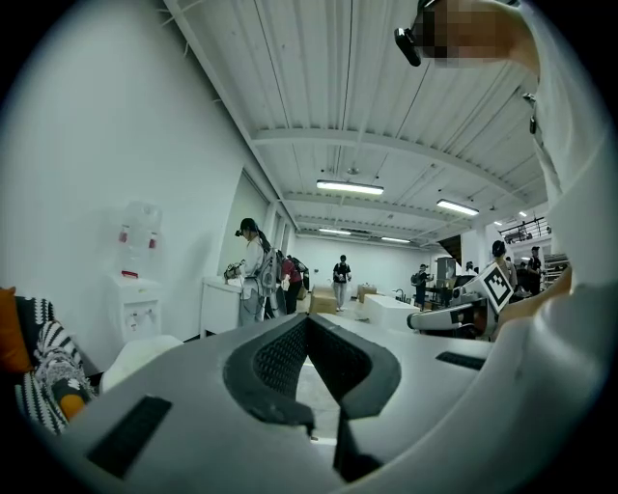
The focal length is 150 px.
Question: whats closer to the camera point (403, 324) or point (274, 109)
Answer: I'd say point (274, 109).

Question: Camera distance of point (430, 181)?
Answer: 2.16 m from the camera.

Question: Which object lies further away from the lens, point (353, 280) or point (244, 199)?
Answer: Point (353, 280) is further away.

Question: Determine the distance from point (353, 280) to point (403, 251).
Answer: Roughly 2.23 m in a straight line.

Question: How far is point (430, 181) located from point (244, 199)?
Answer: Approximately 3.51 m.

Question: Report the point-to-point distance between point (294, 274) and point (274, 109).
Answer: approx 2.65 m

